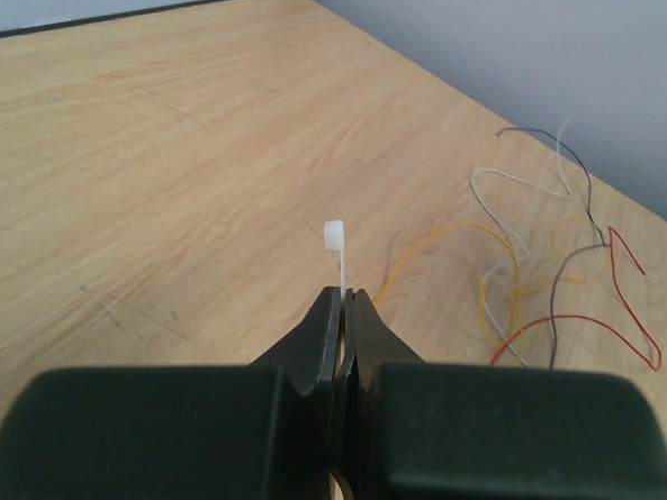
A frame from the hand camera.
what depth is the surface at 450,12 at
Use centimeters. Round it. Around 62 centimeters
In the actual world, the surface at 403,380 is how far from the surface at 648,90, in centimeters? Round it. Around 70 centimeters
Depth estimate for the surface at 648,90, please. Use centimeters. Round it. Around 56 centimeters
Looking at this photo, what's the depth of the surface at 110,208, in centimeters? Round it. Around 28 centimeters
